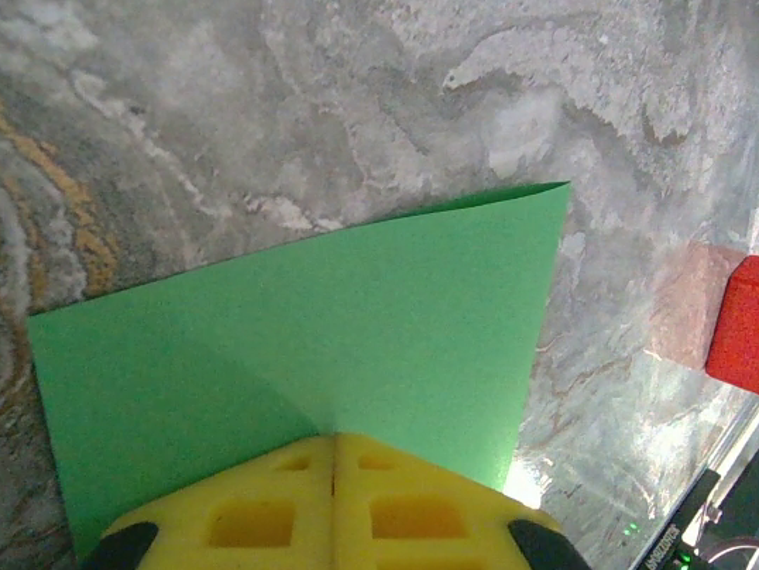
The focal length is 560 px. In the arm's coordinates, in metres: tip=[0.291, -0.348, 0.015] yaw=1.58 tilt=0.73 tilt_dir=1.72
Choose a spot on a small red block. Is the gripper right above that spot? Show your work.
Small red block: at (739, 328)
Going straight down, the gripper lands at: (326, 463)
Gap right in the image ≈ 0.258 m
Gap up in the image ≈ -0.060 m, ignoring height (the point only appears above the landing spot because of the viewpoint)
Image right, in the arm's axes = (cos(yaw), sin(yaw)) = (cos(1.58), sin(1.58)) = (-0.009, 1.000)
Image up, in the arm's axes = (-sin(yaw), cos(yaw)) = (-1.000, -0.009)
Move = gap right × image right + gap up × image up = 0.258 × (-0.009, 1.000) + (-0.060) × (-1.000, -0.009) = (0.058, 0.259) m
New position = tip + move = (0.291, -0.348) + (0.058, 0.259) = (0.349, -0.089) m
Distance to move = √(0.058² + 0.259²) = 0.265 m
Lined up (within 0.02 m)? 0.265 ≥ 0.02, so no
